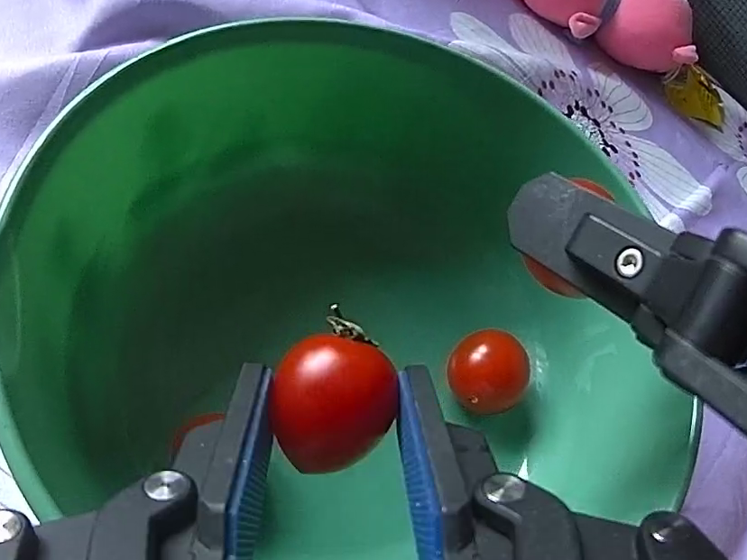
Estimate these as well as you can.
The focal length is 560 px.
Query: With the photo rotated by two full turns, is the smaller cherry tomato near (487, 371) to the left or right of the red tomato near (332, 414)?
Result: right
Query: In a horizontally flipped copy of this photo, which side of the red tomato near (332, 414) would the smaller cherry tomato near (487, 371) be on: right or left?
Result: left
Query: With only the camera's flash lighting them and equally reflective surfaces, which should I tell someone will look dimmer, the red tomato near (332, 414) or the smaller cherry tomato near (487, 371)?
Result: the smaller cherry tomato
Query: To hold on to the green bowl near (124, 160) for as long as possible while panning, which way should the camera go, left or right?
Result: left
Query: Which way, right or left, is the wrong direction to pan the camera to centre the green bowl near (124, 160)?
Result: right
